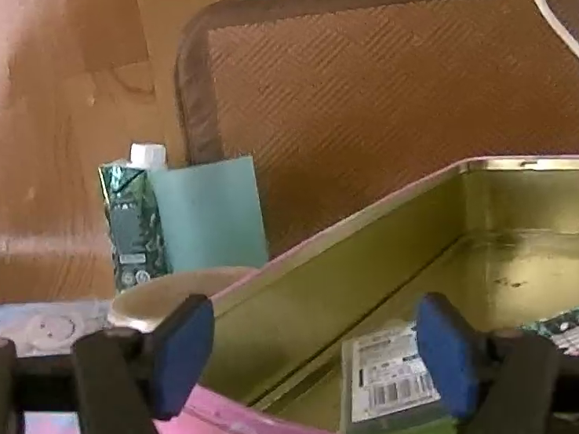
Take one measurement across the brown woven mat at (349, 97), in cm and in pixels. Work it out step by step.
Actual size ~ 31.6 cm
Edge pixels: (188, 145), (557, 37)
Size in the image = sqrt((557 - 188)**2 + (145 - 37)**2) = 384 px
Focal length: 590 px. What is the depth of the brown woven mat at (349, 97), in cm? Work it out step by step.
Depth = focal length * actual size / size in the image = 590 * 31.6 / 384 = 48.6 cm
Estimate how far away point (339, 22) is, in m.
0.451
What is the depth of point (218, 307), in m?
0.219
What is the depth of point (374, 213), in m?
0.322
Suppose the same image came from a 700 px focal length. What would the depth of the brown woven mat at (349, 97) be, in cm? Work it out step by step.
Depth = focal length * actual size / size in the image = 700 * 31.6 / 384 = 57.6 cm
